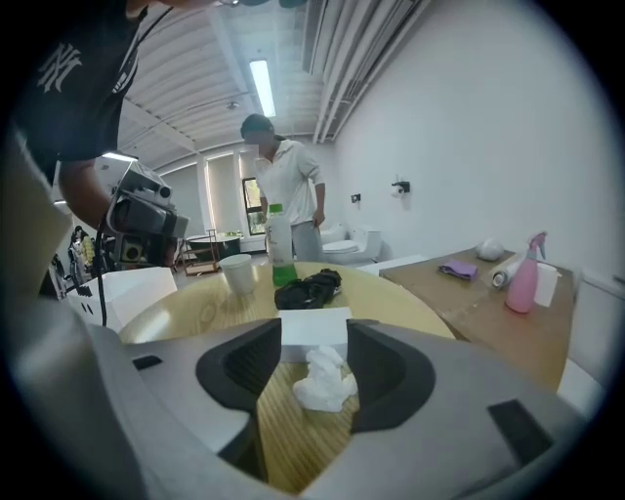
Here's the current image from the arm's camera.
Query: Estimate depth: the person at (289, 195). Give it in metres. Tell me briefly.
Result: About 0.893 m.
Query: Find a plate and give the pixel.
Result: I'd need a view that shows the plate, and this one doesn't.
